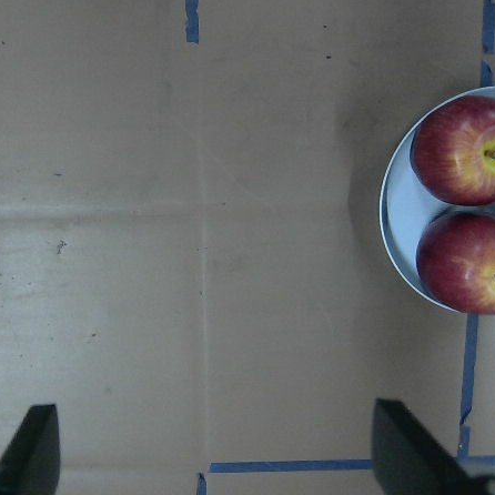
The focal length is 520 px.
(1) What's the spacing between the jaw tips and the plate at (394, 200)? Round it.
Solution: I estimate 31 cm.
